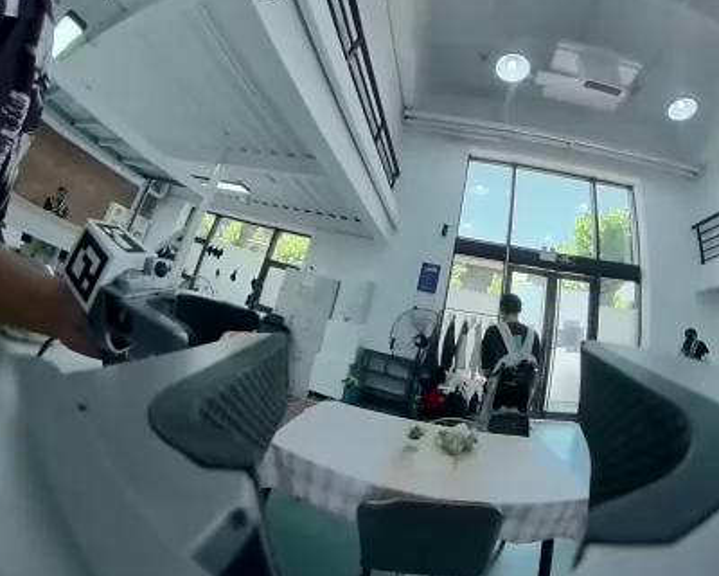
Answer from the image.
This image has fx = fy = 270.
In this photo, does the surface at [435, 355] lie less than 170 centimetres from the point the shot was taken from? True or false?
false
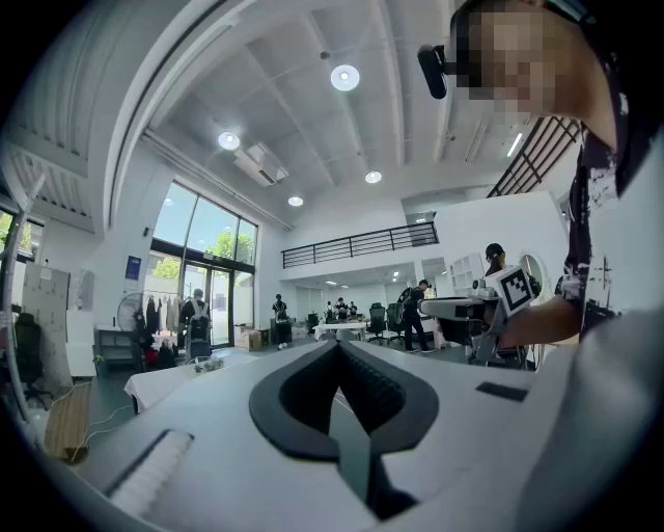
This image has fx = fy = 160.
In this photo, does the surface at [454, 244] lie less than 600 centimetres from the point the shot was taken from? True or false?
true
